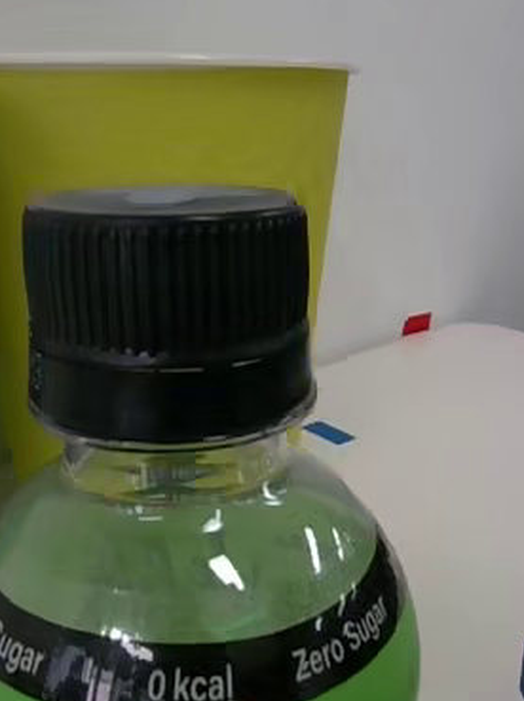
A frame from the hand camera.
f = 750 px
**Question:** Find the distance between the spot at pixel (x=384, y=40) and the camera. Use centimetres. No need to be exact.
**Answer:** 61

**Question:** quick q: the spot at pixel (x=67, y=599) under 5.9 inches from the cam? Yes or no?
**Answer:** yes

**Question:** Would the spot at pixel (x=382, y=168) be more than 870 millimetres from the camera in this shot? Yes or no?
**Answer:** no

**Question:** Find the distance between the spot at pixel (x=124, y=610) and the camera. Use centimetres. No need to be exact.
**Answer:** 7

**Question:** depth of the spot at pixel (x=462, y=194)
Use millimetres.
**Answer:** 731

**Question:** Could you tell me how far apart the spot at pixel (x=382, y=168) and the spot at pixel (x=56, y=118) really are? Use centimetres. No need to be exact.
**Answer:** 40

